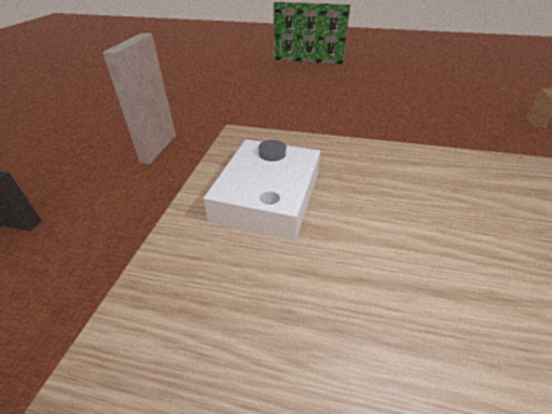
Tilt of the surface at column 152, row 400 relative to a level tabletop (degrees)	0 degrees
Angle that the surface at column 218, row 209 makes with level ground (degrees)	90 degrees
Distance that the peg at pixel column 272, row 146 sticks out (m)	0.015 m
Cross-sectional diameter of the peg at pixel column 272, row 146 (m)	0.051 m
